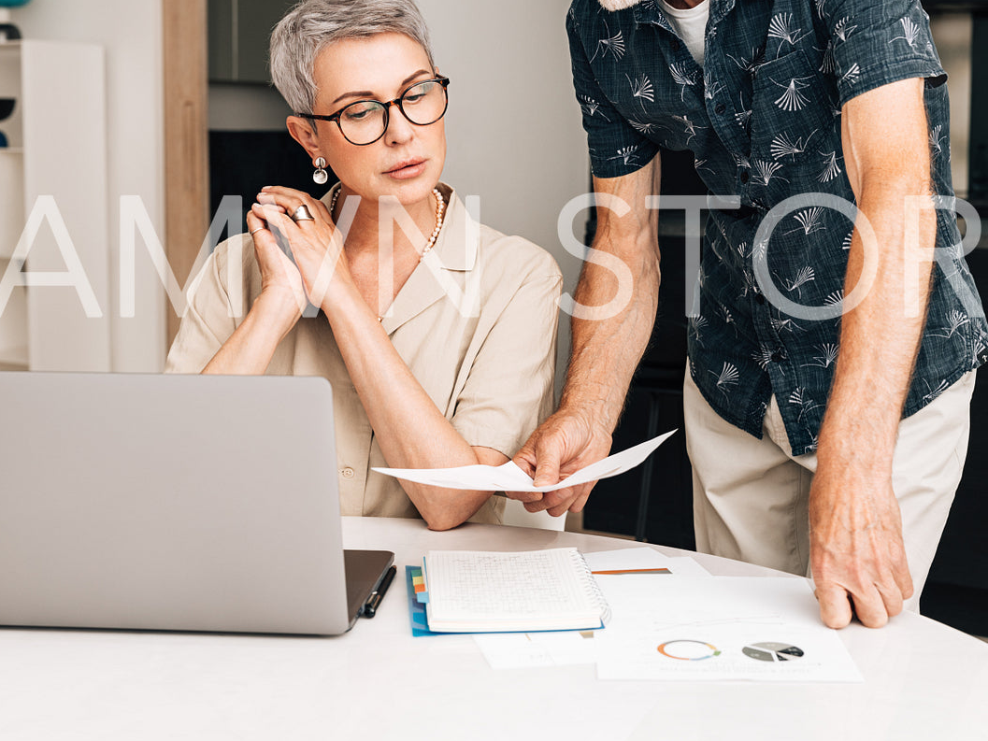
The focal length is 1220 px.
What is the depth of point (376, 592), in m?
1.16
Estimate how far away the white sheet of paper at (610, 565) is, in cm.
104.5
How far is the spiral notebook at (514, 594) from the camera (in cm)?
114.6
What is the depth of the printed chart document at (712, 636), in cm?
106.8
